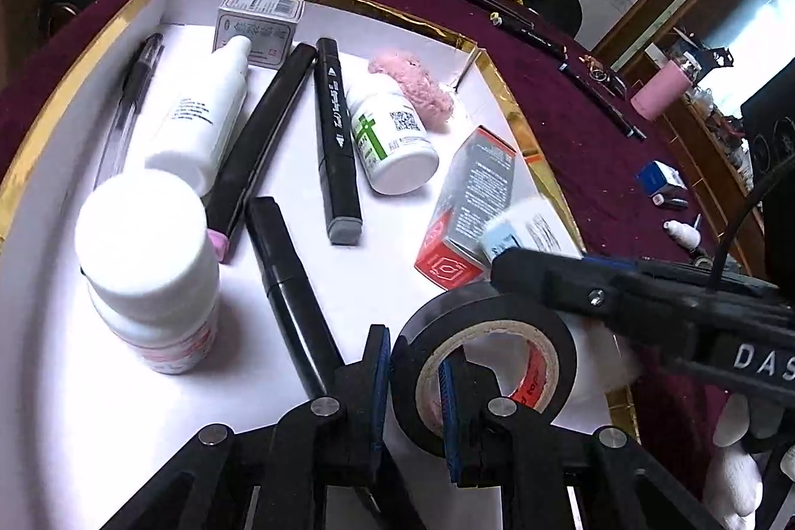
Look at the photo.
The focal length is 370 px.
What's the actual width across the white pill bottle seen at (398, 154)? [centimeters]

roughly 3.2 centimeters

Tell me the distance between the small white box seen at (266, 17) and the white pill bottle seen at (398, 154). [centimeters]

Best guess: 10.7 centimeters.

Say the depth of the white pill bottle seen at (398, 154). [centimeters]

The white pill bottle seen at (398, 154) sits about 15.1 centimeters away.

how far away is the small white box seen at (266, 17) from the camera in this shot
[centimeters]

I'd say 15.3 centimeters.

